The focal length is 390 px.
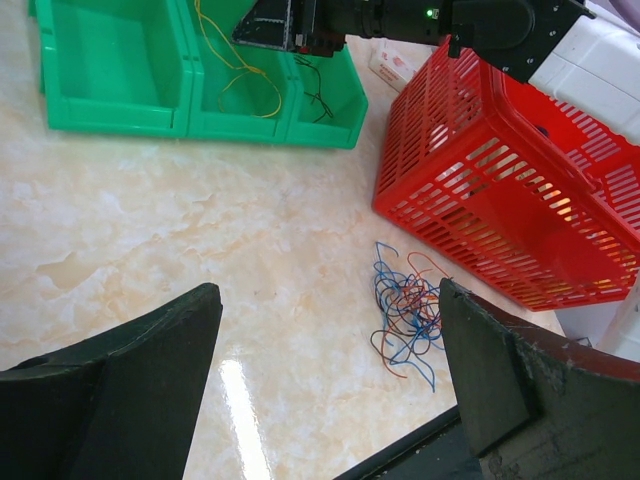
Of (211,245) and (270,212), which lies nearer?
(211,245)

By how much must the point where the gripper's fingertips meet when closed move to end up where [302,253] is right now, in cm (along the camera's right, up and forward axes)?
(-2.8, 0.4, 31.8)

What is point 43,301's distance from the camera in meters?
0.30

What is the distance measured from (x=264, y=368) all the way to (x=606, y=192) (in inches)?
26.90

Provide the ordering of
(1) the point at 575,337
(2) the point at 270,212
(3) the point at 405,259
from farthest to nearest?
(1) the point at 575,337, (3) the point at 405,259, (2) the point at 270,212

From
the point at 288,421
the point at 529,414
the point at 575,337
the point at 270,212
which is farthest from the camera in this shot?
the point at 575,337

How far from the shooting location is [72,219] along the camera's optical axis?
340 millimetres

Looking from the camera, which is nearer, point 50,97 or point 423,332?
point 50,97

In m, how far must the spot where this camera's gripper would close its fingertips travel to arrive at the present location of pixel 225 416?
0.26

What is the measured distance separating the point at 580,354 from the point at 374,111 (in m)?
0.65

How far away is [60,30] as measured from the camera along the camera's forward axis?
1.298ft

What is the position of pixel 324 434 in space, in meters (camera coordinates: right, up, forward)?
(-0.001, -0.196, 0.393)

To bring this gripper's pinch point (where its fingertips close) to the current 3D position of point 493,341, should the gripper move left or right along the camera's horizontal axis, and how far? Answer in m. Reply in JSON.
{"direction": "right", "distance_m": 0.041}

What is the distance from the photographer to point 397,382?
0.47 metres

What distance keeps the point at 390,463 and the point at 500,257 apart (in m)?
0.33

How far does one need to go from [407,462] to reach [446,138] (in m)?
0.37

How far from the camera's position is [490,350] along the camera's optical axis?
0.10 meters

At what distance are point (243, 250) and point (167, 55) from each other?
216mm

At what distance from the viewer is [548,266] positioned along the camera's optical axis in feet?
1.84

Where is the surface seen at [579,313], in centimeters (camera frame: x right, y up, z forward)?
(51.4, -14.7, 78.1)

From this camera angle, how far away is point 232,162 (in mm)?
461

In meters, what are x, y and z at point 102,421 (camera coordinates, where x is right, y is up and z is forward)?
(-0.042, -0.034, 0.073)

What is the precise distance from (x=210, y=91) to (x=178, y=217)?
18.1cm

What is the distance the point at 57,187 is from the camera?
34.3 centimetres

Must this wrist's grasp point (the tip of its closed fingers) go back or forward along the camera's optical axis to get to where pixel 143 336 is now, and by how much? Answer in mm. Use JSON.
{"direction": "back", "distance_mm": 58}

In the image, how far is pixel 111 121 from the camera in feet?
1.18

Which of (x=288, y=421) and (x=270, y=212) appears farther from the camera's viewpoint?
(x=270, y=212)
